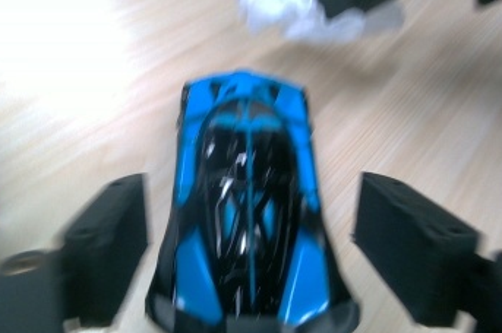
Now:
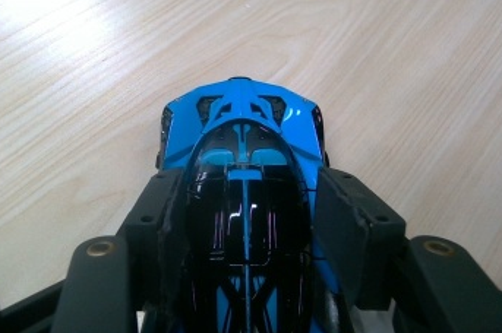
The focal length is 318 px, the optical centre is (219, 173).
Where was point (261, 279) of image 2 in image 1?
[260, 195]
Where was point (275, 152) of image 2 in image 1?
[271, 119]
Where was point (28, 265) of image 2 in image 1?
[63, 208]
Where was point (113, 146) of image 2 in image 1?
[137, 122]
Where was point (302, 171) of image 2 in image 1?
[293, 135]
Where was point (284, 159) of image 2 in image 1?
[277, 123]
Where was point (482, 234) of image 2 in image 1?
[441, 196]
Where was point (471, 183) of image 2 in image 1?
[433, 158]
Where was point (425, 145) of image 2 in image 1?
[395, 130]
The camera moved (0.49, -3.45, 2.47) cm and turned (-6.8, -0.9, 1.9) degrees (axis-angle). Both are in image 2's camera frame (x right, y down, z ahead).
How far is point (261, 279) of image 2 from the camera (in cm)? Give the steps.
Match in image 1: (260, 195)
Lens distortion: small
With the camera's turn undone = (260, 195) rotated by (6.8, 0.9, -1.9) degrees = (265, 156)
Parallax in y = 156 - 279 = -123 px
Pixels from centre = 156 - 173 = -17 px
Depth = (focal length × move down - pixels from centre × move ahead) / parallax = (318 × (-3.45) - (-17) × 2.47) / (-123) = (-1097.1 - (-41.99)) / (-123) = -1055.11 / (-123) = 8.6 cm
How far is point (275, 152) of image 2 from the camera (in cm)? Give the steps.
Match in image 1: (271, 119)
Lens distortion: small
With the camera's turn undone = (271, 119) rotated by (6.8, 0.9, -1.9) degrees = (275, 77)
Parallax in y = 77 - 152 = -75 px
Pixels from centre = 77 - 173 = -96 px
Depth = (focal length × move down - pixels from centre × move ahead) / parallax = (318 × (-3.45) - (-96) × 2.47) / (-75) = (-1097.1 - (-237.12)) / (-75) = -859.98 / (-75) = 11.5 cm
